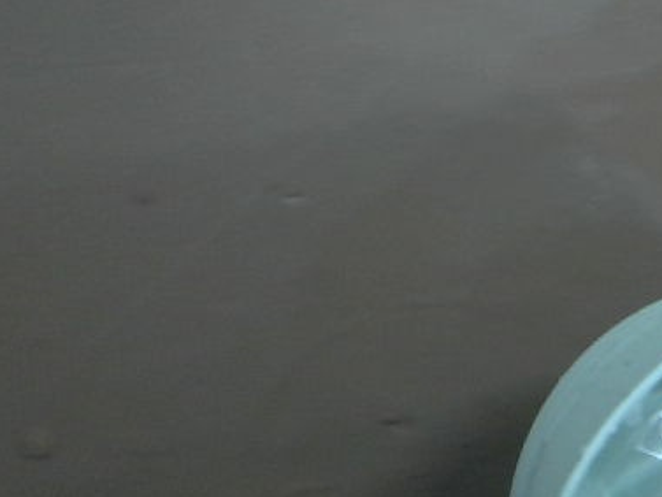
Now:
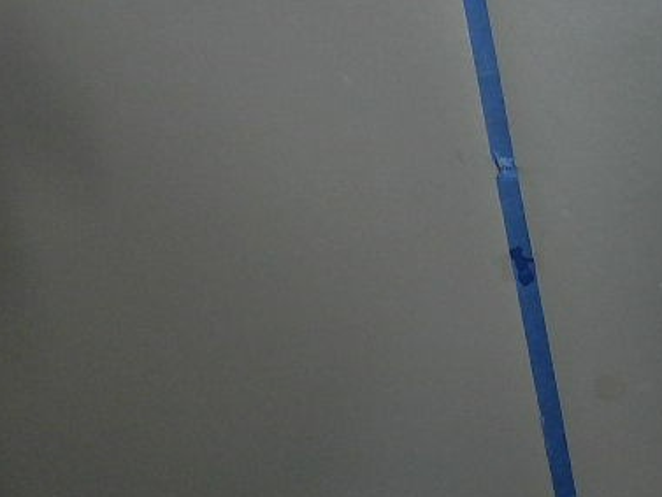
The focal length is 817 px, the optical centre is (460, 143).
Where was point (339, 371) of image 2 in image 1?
out of view
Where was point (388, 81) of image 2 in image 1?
out of view
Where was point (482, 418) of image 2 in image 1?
out of view
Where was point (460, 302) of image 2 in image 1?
out of view
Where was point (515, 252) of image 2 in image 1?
out of view
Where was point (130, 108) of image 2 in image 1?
out of view
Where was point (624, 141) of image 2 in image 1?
out of view
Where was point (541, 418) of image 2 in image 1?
out of view
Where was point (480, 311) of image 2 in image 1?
out of view
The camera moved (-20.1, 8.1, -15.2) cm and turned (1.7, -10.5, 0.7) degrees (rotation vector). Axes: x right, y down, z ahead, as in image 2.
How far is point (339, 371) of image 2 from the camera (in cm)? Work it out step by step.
Same point in image 1: out of view, so can't triangulate
Depth ≈ 36.5 cm
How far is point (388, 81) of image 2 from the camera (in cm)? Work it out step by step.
Same point in image 1: out of view, so can't triangulate
Depth ≈ 35.6 cm
